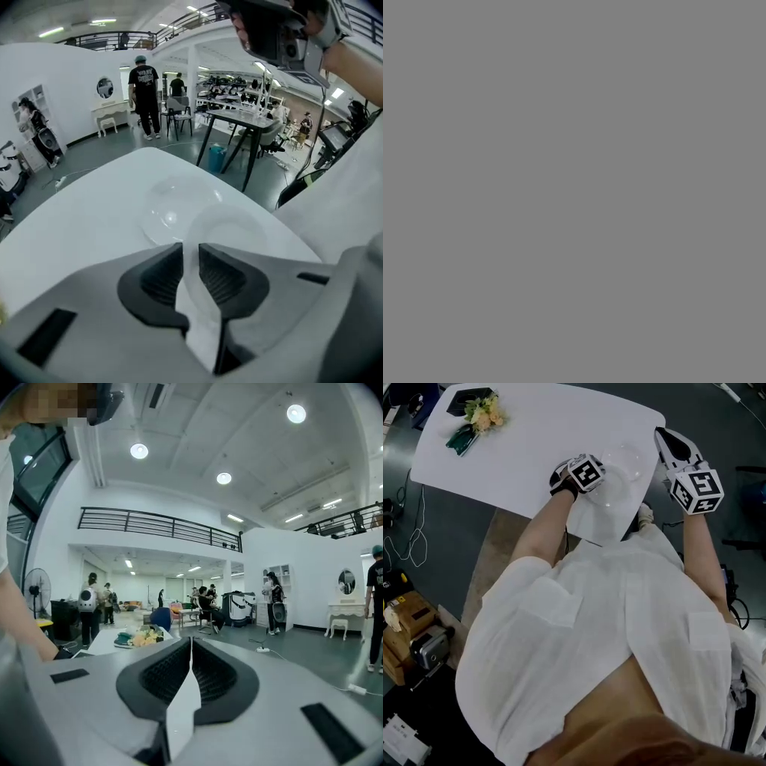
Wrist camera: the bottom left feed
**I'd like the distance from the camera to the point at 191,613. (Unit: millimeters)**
3407mm, roughly.

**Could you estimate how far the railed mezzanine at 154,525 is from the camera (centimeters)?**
361.7cm.

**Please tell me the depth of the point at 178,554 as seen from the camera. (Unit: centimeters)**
It's roughly 388.4cm from the lens.

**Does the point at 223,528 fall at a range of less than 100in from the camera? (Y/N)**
N

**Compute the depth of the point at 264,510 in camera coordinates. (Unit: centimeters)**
About 598.6cm.

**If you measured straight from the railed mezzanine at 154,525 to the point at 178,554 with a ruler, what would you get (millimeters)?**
It comes to 1288mm.

